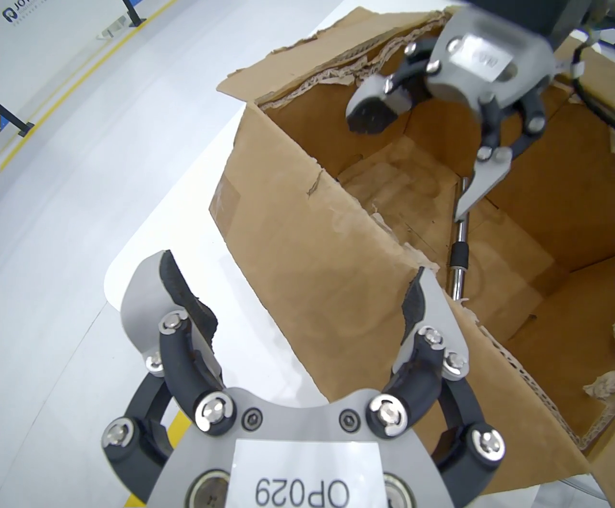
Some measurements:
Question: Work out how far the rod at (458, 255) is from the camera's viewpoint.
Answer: 26.4 cm.

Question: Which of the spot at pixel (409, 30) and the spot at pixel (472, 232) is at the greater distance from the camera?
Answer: The spot at pixel (472, 232).

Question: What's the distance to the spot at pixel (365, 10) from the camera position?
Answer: 27.2 cm.

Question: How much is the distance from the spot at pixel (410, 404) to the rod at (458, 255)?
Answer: 25.7 cm.

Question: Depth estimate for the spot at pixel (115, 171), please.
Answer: 129.9 cm.

